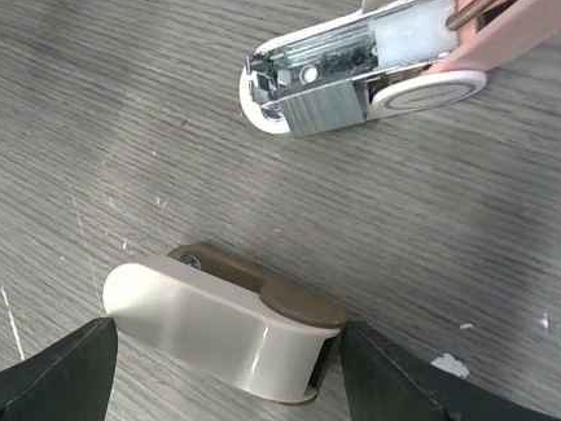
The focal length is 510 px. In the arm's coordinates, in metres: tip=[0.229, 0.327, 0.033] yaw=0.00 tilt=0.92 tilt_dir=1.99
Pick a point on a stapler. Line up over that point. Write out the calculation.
Stapler: pixel (442, 20)
Going straight down, the gripper lands at: (227, 332)
Offset right in the image ≈ 0.058 m
Offset up in the image ≈ 0.076 m
Image right, in the arm's axes = (cos(yaw), sin(yaw)) = (cos(0.00), sin(0.00)) = (1.000, 0.000)
Image up, in the arm's axes = (-sin(yaw), cos(yaw)) = (0.000, 1.000)
Move = offset right × image right + offset up × image up = 0.058 × (1.000, 0.000) + 0.076 × (0.000, 1.000) = (0.058, 0.076) m
Target = tip + move = (0.229, 0.327) + (0.058, 0.076) = (0.287, 0.403) m
Length of the move = √(0.058² + 0.076²) = 0.096 m
Lined up already (within 0.02 m)? 0.096 ≥ 0.02, so no
